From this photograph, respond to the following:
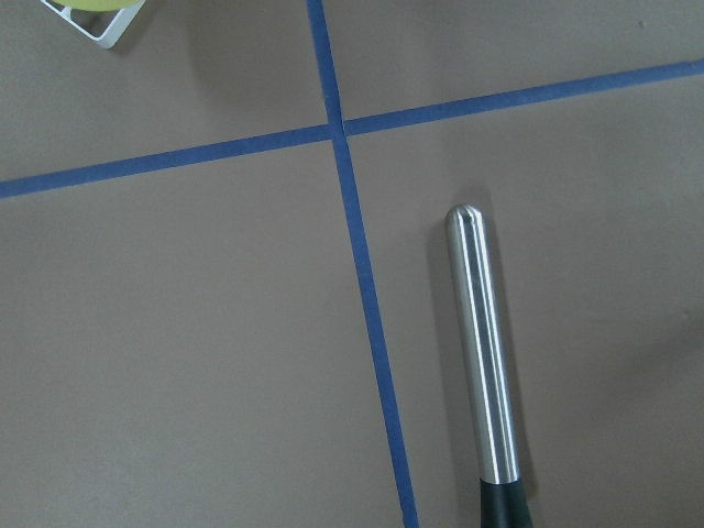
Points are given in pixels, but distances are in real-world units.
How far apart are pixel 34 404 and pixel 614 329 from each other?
0.377m

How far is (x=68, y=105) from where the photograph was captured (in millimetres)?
311

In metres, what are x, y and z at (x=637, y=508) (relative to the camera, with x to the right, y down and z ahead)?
(0.194, 0.165, 0.347)

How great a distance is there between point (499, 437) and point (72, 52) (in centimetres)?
35.4

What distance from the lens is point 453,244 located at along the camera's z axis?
0.316 metres

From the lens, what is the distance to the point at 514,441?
323 millimetres

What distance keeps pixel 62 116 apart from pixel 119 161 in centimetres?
4.3

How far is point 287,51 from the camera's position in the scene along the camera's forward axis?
0.317 metres

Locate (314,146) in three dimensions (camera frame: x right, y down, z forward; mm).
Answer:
(-24, -75, 321)

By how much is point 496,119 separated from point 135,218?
23.5 cm

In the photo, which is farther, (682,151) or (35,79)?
(682,151)

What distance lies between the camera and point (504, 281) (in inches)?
13.10

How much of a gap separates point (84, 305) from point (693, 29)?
16.85 inches

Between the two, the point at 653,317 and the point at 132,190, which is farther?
the point at 653,317

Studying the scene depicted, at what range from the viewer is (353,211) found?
1.065ft

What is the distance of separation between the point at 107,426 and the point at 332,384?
0.145 metres

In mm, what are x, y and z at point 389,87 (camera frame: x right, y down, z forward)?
(23, -113, 321)

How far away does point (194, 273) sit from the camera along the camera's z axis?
1.055 ft

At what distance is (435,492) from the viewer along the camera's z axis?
338mm

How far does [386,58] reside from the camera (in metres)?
0.320

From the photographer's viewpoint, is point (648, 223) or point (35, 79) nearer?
point (35, 79)
